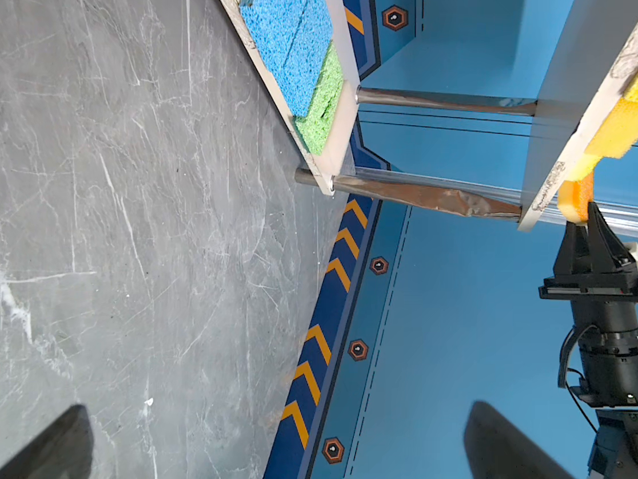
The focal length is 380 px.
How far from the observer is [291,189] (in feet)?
2.09

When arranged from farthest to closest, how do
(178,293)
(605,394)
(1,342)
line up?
(605,394) → (178,293) → (1,342)

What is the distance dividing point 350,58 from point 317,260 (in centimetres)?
39.7

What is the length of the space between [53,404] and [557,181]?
1.631 feet

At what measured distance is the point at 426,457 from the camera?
81.5 cm

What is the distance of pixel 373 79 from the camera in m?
0.77

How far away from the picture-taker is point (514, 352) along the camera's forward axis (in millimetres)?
857

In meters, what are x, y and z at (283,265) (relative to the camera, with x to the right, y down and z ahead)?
(-0.065, 0.040, 0.666)

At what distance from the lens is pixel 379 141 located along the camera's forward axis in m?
0.94

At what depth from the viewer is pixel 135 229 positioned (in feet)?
1.09

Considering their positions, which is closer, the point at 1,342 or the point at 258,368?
the point at 1,342

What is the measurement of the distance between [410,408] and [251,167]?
0.61m

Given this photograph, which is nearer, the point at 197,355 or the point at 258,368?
the point at 197,355

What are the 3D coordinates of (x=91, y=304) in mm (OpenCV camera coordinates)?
(-189, 50, 306)

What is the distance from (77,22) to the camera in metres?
0.24

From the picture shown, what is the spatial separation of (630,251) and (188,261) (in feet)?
1.77

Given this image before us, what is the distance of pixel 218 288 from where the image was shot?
19.11 inches

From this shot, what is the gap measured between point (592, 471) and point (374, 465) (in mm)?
449

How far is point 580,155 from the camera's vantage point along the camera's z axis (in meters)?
0.36

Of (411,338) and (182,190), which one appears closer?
(182,190)

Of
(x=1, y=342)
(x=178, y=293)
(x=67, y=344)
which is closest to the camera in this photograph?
(x=1, y=342)

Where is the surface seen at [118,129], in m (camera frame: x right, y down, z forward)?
(-0.164, -0.084, 0.291)

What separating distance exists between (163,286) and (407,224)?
0.74m
